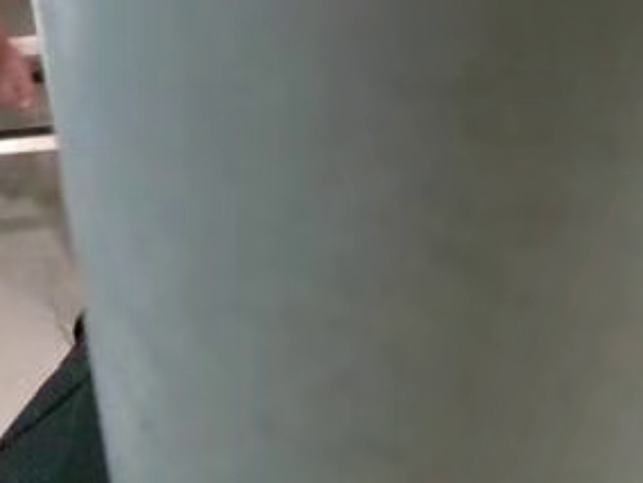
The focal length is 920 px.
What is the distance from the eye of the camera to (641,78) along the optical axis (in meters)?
0.039

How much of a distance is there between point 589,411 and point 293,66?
24 millimetres

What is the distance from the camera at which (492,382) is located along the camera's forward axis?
48mm

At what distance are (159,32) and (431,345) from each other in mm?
21

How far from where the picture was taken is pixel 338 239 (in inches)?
1.78

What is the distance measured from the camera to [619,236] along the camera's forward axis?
43 millimetres

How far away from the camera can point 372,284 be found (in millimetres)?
46

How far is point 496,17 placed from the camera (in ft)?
0.125

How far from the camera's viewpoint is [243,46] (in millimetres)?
42

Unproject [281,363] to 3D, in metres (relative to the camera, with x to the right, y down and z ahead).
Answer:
(-0.002, 0.007, 0.050)

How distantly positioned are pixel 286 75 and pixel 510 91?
0.033 ft

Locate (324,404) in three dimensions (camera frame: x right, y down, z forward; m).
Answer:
(0.000, 0.009, 0.051)

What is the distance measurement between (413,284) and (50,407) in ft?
0.146

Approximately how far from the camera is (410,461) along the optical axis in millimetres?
51

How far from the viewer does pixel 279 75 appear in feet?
0.137

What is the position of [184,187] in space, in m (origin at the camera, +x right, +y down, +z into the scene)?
(-0.007, -0.003, 0.047)
